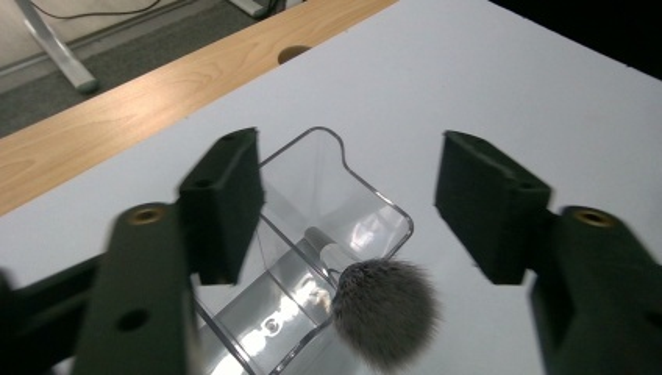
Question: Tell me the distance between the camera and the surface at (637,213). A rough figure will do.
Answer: 26 centimeters

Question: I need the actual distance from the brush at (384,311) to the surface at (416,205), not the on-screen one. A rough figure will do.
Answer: 18 centimeters

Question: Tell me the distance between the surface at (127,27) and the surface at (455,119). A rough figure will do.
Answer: 161 centimeters

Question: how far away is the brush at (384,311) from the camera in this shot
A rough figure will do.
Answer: 8 centimeters

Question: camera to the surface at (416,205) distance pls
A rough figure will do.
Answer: 25 centimeters

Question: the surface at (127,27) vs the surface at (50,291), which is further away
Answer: the surface at (127,27)

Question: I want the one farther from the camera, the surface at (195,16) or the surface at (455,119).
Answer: the surface at (195,16)

